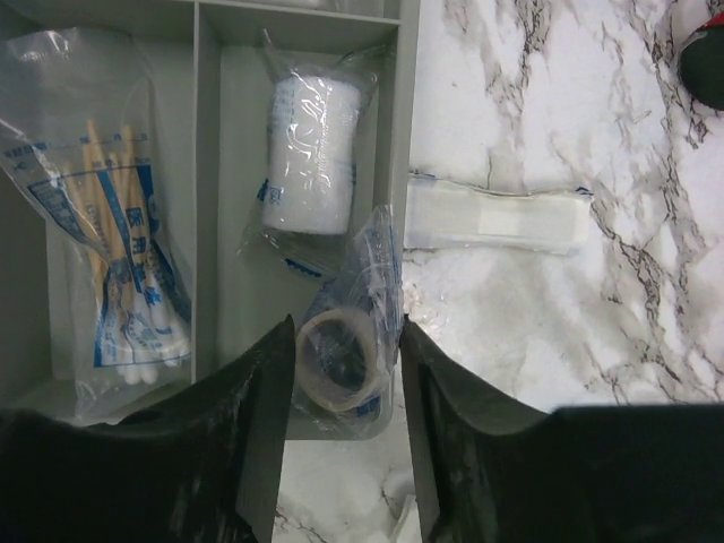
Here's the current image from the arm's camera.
[request] Estimate how far from the lens the spot at pixel x=499, y=267 is. Measure in m. Use a full sentence.
[reply] The spot at pixel x=499, y=267 appears at a camera distance of 0.200 meters.
[request] From where this photo was taken, how far away is the spot at pixel x=582, y=234 (m)? Use a full sentence.
[reply] The spot at pixel x=582, y=234 is at a depth of 0.193 meters.
[request] Order the spot at pixel x=233, y=43 and the spot at pixel x=453, y=329 by distance to the camera: which is closest? Use a full sentence.
[reply] Measured from the camera, the closer of the spot at pixel x=233, y=43 and the spot at pixel x=453, y=329 is the spot at pixel x=233, y=43.
[request] camera to the spot at pixel x=318, y=162 distance pls
Measure in m. Use a full sentence.
[reply] Seen from the camera, the spot at pixel x=318, y=162 lies at a depth of 0.152 meters.
[request] How far from the camera would you say the spot at pixel x=605, y=290 is (m)? Use a full sentence.
[reply] The distance from the camera to the spot at pixel x=605, y=290 comes out to 0.208 meters.
